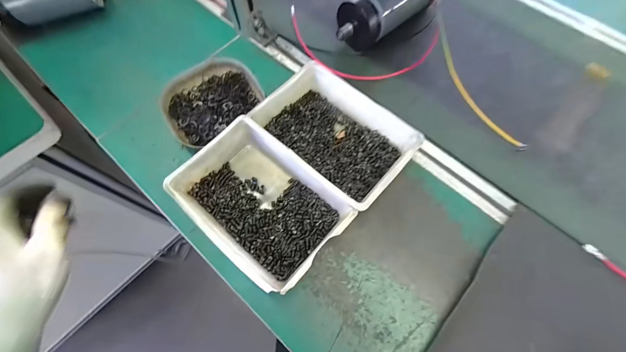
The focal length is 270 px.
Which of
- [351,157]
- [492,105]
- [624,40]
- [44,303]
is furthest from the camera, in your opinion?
[624,40]

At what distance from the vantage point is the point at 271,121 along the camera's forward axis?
40.5 centimetres

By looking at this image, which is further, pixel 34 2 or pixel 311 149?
pixel 34 2

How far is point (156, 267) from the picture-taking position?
982mm

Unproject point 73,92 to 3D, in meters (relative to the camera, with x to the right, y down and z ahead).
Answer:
(-0.391, -0.137, 0.438)

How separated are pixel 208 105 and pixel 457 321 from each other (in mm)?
451

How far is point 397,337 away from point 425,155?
249mm

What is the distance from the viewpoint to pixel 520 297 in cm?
32.4

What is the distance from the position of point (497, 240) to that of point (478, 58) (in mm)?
322

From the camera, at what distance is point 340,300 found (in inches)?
13.10

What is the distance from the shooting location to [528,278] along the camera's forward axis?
0.334 metres

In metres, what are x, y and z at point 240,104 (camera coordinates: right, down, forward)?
(-0.113, -0.112, 0.418)

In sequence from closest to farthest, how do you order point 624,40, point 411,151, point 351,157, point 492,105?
1. point 411,151
2. point 351,157
3. point 492,105
4. point 624,40

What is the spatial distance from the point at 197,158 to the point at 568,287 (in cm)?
48.7

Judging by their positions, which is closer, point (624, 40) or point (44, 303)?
point (44, 303)

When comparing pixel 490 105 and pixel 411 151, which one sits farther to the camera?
pixel 490 105

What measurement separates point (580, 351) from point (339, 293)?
0.911ft

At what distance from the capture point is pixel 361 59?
0.500 m

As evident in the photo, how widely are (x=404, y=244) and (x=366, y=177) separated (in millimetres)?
103

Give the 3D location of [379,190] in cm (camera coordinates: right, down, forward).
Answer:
(8.2, 1.8, 33.0)

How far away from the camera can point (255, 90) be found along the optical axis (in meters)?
0.434

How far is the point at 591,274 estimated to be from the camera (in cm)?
33.1

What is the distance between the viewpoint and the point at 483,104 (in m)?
0.458
